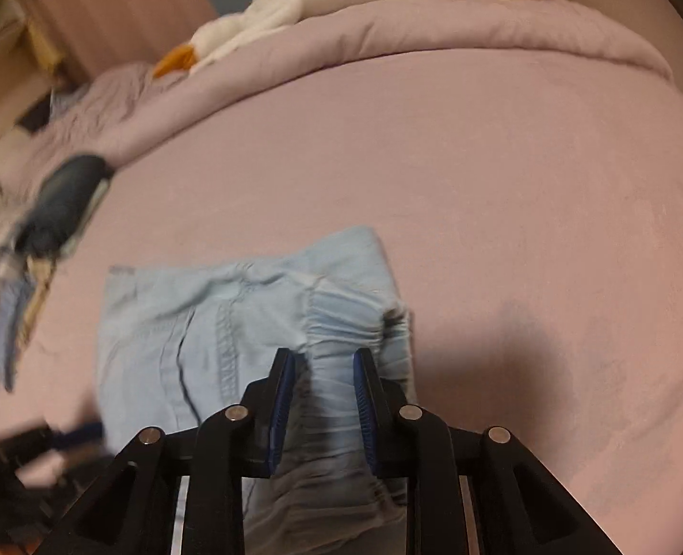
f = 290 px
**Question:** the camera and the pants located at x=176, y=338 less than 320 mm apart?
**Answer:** yes

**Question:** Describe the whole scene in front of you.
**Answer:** I'm looking down at a bed or similar soft surface covered in pink fabric, with a light blue denim garment lying near my gripper. More clothing, including something dark, is off to the left. At the top there is a rolled edge of pink fabric and a white plush-looking item with an orange part.

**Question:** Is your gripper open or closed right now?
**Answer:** My gripper is open, with a gap between its two jaws.

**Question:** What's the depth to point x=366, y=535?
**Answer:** 83 mm

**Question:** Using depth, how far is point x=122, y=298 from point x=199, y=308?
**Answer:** 85 mm

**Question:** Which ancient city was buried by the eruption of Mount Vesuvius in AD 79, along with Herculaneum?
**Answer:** Pompeii

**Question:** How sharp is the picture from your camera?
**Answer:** The picture is somewhat soft and blurry, especially toward the left edge.

